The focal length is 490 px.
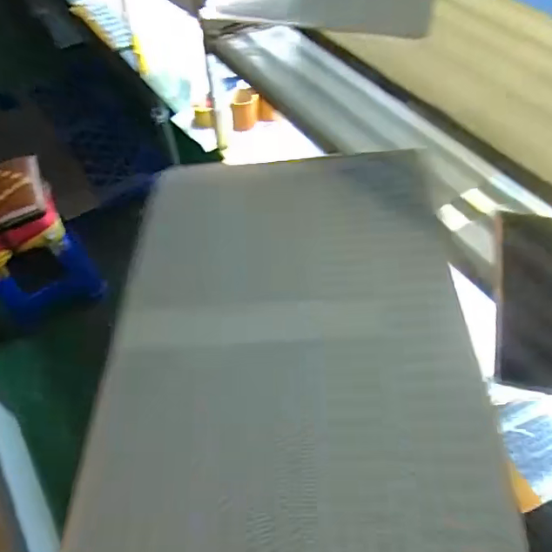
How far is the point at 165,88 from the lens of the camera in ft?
5.30

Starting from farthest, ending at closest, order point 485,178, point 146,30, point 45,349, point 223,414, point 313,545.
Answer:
point 45,349, point 146,30, point 485,178, point 223,414, point 313,545

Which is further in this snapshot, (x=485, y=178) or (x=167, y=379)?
(x=485, y=178)

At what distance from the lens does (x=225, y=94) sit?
1.38 m

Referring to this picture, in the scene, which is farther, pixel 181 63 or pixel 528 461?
pixel 181 63

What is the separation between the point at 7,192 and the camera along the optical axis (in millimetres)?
1626

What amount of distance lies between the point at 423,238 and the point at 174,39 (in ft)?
3.82

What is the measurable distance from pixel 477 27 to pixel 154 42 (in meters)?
1.11

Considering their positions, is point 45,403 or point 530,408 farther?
point 45,403

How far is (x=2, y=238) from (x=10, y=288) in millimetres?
229

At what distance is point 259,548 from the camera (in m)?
0.43

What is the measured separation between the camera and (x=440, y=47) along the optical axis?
27.74 inches

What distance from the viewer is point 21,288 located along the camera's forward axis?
178.0 cm

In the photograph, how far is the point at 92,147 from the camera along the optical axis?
7.141ft

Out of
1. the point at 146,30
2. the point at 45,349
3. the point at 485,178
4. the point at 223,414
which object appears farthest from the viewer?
the point at 45,349

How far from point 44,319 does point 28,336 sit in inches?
3.34

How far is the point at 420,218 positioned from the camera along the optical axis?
0.73 metres

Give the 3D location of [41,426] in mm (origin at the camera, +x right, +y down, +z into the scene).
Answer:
(-890, 569, 1864)

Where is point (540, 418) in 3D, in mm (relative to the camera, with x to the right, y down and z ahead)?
(457, 246, 851)

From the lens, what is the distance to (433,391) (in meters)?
0.50

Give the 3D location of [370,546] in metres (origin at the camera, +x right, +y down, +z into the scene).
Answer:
(0.082, 0.236, 0.429)

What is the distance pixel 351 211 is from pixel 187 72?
3.505 feet

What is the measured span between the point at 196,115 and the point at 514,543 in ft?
4.41
